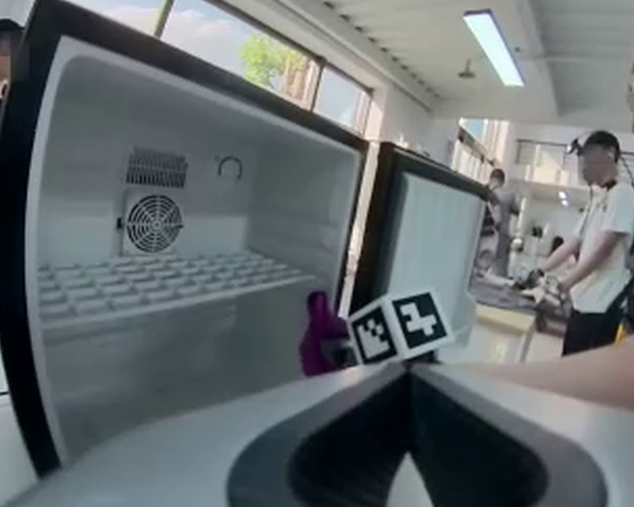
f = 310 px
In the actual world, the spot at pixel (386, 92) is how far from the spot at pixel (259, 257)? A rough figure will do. 12 ft
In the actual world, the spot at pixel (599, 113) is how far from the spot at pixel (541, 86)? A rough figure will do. 3 ft
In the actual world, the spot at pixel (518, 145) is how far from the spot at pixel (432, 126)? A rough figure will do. 4 ft
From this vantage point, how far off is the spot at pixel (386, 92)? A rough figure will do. 11 ft
